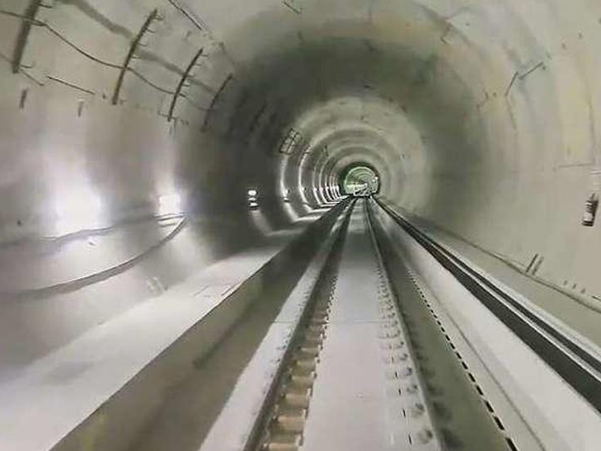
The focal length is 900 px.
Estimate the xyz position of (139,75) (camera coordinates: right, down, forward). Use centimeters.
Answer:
(-155, -146, 894)

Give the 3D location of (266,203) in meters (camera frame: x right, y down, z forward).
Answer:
(-0.81, -0.54, 22.19)

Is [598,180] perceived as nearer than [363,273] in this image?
Yes

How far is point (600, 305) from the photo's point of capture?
699 centimetres

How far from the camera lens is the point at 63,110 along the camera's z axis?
721 centimetres

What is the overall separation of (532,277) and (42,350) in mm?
5259

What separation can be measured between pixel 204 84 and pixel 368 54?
384 centimetres

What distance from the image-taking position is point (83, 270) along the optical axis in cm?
787

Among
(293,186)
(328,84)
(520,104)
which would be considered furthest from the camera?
(293,186)

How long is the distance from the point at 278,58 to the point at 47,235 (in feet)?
24.6

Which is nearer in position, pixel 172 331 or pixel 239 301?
pixel 172 331

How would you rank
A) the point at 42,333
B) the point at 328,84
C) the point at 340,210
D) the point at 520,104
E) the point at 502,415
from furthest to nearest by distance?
the point at 340,210, the point at 328,84, the point at 520,104, the point at 42,333, the point at 502,415

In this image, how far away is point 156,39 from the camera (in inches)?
347

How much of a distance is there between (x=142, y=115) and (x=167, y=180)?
1942 millimetres

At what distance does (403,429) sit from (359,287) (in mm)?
7463

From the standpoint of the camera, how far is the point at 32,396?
5.30 meters

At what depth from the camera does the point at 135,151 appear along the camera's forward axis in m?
9.70

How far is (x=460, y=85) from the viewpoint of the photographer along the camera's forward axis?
1302 centimetres

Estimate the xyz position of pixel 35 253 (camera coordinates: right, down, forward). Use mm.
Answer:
(-1941, 206, 6828)

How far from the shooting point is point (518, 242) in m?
10.8

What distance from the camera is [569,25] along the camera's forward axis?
7.03 metres

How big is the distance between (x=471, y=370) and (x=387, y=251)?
39.5 ft
